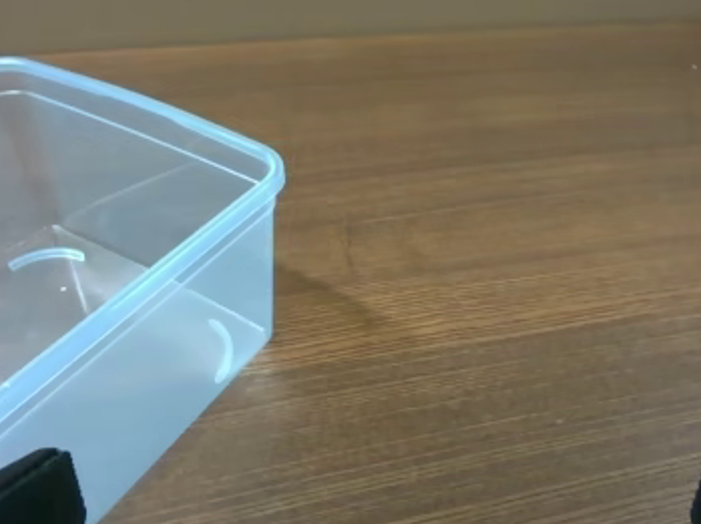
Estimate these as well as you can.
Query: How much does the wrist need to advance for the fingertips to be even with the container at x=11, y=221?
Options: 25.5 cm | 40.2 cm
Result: 25.5 cm
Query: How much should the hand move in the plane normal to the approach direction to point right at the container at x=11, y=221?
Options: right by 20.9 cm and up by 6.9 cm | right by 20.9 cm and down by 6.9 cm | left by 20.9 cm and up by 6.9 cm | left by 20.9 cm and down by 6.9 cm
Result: left by 20.9 cm and down by 6.9 cm
